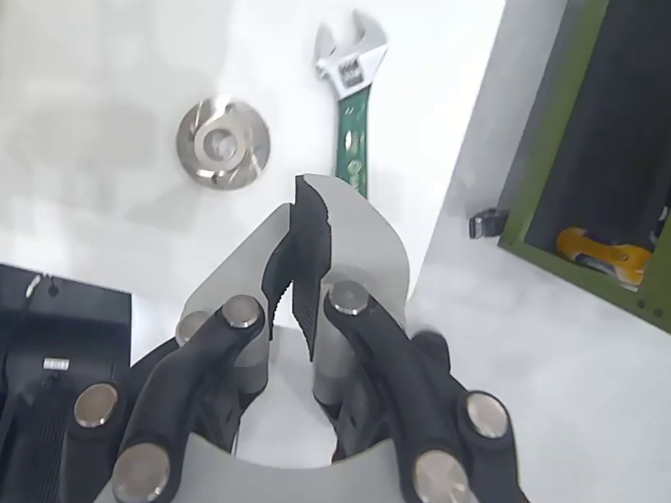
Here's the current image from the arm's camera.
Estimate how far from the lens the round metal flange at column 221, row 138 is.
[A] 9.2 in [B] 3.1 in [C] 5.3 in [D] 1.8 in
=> [A] 9.2 in
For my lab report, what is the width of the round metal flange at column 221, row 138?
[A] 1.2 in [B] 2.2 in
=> [B] 2.2 in
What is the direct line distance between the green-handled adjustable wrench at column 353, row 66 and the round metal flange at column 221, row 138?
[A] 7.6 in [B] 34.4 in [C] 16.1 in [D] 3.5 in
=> [D] 3.5 in
